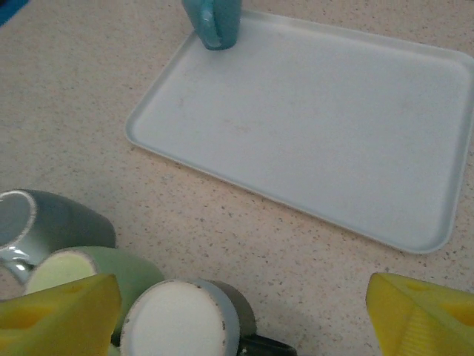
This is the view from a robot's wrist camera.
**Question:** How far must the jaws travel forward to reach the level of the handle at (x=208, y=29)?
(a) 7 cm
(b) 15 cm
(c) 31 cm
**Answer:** c

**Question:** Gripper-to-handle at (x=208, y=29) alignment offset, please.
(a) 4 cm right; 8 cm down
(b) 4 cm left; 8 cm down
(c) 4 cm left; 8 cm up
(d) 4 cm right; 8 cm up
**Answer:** c

